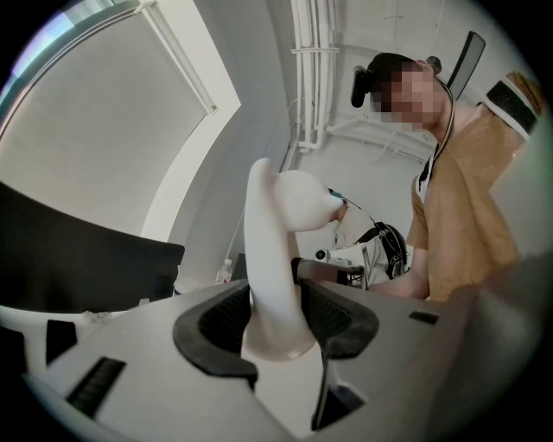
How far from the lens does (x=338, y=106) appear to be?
1.923 meters

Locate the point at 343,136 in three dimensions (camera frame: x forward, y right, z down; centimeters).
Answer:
(252.7, 155.4, -187.6)

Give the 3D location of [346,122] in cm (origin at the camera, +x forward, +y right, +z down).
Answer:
(181.5, 124.3, -168.6)

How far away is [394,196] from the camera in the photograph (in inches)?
75.22

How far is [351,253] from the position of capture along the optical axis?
0.599 ft

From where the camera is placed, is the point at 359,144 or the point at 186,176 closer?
the point at 186,176

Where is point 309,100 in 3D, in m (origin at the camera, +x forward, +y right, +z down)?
(1.278, 0.422, -1.477)

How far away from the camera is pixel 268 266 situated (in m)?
0.088

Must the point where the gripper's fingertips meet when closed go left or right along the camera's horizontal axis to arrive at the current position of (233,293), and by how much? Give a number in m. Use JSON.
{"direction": "left", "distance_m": 0.034}

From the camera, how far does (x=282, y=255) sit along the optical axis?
0.296 ft

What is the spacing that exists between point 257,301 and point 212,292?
0.112ft

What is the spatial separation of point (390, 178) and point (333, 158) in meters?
1.251

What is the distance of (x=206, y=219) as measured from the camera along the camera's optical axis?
62.6cm

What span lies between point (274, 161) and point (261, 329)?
1.556 meters

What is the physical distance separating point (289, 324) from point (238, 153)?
869mm

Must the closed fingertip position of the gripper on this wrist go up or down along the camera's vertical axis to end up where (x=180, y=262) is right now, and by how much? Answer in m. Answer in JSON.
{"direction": "down", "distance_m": 0.109}

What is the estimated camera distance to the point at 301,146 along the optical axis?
6.752ft

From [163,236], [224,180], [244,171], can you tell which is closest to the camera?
[163,236]

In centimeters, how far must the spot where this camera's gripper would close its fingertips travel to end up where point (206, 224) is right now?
64.0

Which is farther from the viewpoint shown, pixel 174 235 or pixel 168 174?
pixel 168 174

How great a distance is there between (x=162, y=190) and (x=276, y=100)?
135.5 cm

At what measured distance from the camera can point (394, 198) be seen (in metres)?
1.903

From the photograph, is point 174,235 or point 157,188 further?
point 157,188

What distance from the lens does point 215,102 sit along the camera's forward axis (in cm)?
60.2

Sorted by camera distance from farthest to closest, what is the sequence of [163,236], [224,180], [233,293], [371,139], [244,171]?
[371,139] > [244,171] > [224,180] > [163,236] > [233,293]

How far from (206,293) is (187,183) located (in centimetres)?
54.9

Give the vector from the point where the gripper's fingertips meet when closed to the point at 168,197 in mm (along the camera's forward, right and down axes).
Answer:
(355, -471, -142)
